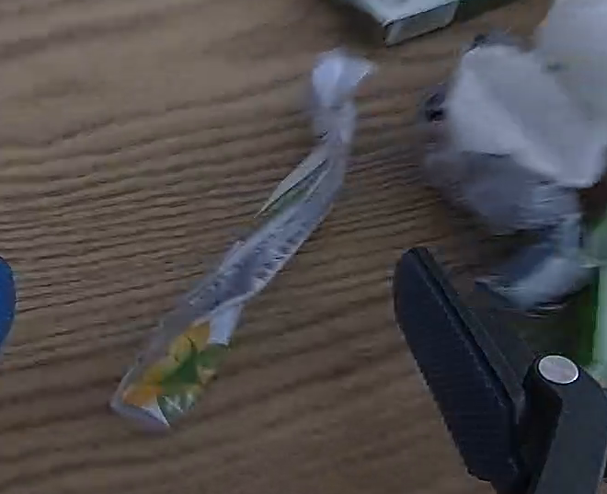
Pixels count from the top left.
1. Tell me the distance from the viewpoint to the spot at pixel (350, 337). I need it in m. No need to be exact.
0.15 m
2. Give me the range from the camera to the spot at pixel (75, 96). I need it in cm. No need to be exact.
16 cm
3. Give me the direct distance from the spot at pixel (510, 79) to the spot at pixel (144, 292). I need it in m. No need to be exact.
0.11 m
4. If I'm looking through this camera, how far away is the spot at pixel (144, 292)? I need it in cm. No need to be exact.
14 cm
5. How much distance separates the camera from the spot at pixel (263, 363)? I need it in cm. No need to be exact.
14 cm
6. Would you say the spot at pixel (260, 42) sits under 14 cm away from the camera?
No
